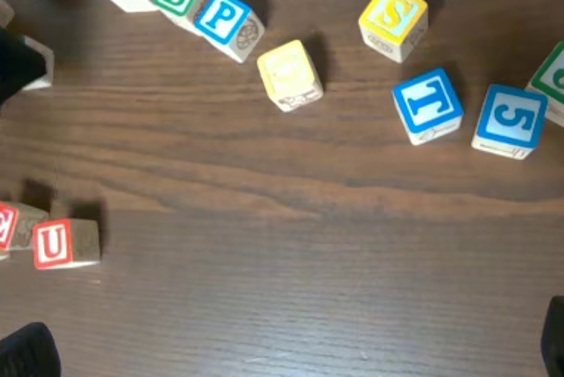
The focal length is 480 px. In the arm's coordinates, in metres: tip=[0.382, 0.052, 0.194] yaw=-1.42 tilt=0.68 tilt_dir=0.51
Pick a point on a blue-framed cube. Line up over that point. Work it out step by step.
Blue-framed cube: at (428, 105)
Spot straight below the gripper: (379, 302)
Error right in the image ≈ 0.034 m
Error up in the image ≈ 0.107 m
Image right, in the arm's axes = (cos(yaw), sin(yaw)) = (cos(-1.42), sin(-1.42)) = (0.150, -0.989)
Image up, in the arm's axes = (-sin(yaw), cos(yaw)) = (0.989, 0.150)
Move = error right × image right + error up × image up = 0.034 × (0.150, -0.989) + 0.107 × (0.989, 0.150) = (0.111, -0.018) m
New position = tip + move = (0.382, 0.052) + (0.111, -0.018) = (0.493, 0.034) m
Distance to move = √(0.111² + (-0.018)²) = 0.112 m
Lined up before the move (within 0.02 m)? 0.112 ≥ 0.02, so no
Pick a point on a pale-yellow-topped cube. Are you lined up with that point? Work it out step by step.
Pale-yellow-topped cube: at (287, 70)
Spot straight below the gripper: (379, 302)
Error right in the image ≈ -0.047 m
Error up in the image ≈ 0.138 m
Image right, in the arm's axes = (cos(yaw), sin(yaw)) = (cos(-1.42), sin(-1.42)) = (0.150, -0.989)
Image up, in the arm's axes = (-sin(yaw), cos(yaw)) = (0.989, 0.150)
Move = error right × image right + error up × image up = -0.047 × (0.150, -0.989) + 0.138 × (0.989, 0.150) = (0.129, 0.067) m
New position = tip + move = (0.382, 0.052) + (0.129, 0.067) = (0.511, 0.119) m
Distance to move = √(0.129² + 0.067²) = 0.145 m
Lined up (within 0.02 m)? 0.145 ≥ 0.02, so no
